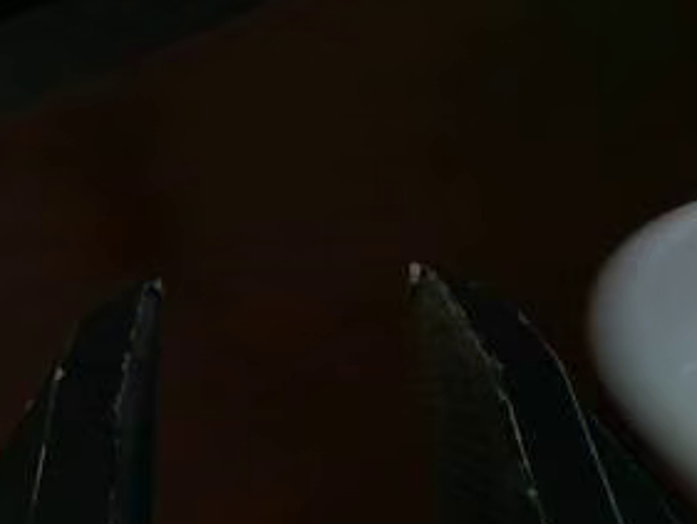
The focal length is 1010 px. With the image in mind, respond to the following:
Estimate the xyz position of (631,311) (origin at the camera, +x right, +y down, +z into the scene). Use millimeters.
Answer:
(85, 14, 326)

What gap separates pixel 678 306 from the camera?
336 millimetres

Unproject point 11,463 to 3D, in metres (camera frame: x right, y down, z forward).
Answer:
(-0.026, 0.016, 0.077)

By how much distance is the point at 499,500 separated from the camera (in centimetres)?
8.3

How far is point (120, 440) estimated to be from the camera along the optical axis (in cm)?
7.9

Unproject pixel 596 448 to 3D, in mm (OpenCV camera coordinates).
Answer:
(19, 14, 83)

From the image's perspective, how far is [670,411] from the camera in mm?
301

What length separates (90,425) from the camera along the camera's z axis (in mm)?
79

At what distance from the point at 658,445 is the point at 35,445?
243mm

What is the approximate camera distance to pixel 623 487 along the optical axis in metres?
0.080

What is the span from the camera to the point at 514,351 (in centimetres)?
9.2

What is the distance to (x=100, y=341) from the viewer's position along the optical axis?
9.1 cm

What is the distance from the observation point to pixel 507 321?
0.317 feet
